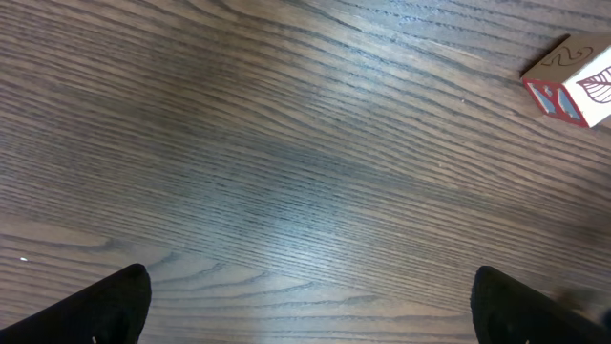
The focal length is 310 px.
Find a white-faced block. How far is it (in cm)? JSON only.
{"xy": [567, 80], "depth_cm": 13.6}
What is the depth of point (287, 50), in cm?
15.7
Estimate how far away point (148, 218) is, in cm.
19.2
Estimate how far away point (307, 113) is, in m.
0.169
